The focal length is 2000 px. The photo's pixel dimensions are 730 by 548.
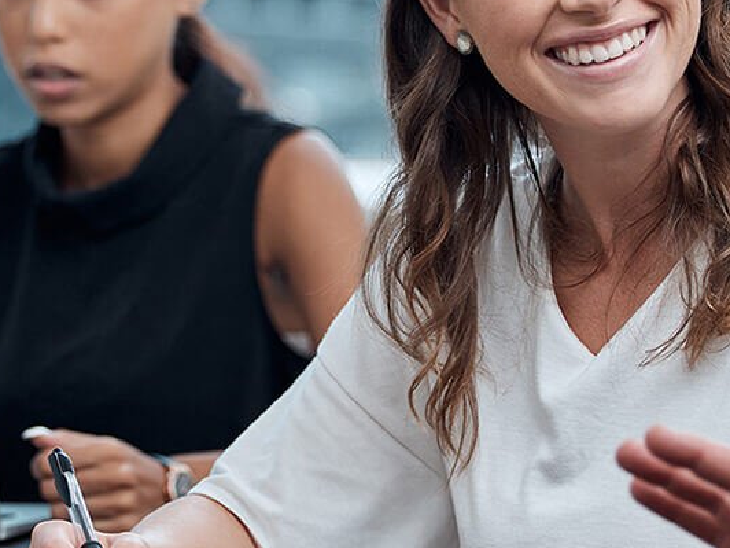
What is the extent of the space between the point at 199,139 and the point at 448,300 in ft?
2.95

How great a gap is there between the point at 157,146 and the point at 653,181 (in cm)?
98

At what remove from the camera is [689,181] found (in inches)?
64.7

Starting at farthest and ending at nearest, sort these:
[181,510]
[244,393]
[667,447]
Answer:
1. [244,393]
2. [181,510]
3. [667,447]

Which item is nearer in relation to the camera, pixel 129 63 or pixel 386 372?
pixel 386 372

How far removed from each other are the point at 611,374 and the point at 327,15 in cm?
231

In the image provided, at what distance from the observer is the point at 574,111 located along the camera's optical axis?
1667 millimetres

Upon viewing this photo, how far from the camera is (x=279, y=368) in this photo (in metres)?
2.53

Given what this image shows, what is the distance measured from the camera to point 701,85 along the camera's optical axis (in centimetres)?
171

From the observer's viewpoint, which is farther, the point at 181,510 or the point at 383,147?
the point at 383,147

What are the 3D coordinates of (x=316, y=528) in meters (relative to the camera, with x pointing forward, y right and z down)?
(1.73, -0.04, 0.22)

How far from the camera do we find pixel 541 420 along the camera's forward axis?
5.36ft

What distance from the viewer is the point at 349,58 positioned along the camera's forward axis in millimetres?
3831

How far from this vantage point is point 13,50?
2647mm

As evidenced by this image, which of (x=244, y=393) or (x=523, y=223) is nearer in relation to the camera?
(x=523, y=223)

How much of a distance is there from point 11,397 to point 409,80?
2.72 ft

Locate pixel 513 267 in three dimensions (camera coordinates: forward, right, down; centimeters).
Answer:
(175, 13, -1)

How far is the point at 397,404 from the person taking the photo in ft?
5.70

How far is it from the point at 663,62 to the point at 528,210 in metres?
0.21

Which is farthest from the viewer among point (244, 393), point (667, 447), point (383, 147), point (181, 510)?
point (383, 147)

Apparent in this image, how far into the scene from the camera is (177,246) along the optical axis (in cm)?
251

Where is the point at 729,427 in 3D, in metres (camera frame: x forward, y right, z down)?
(1.53, 0.28, 0.12)

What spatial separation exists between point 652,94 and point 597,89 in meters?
0.05
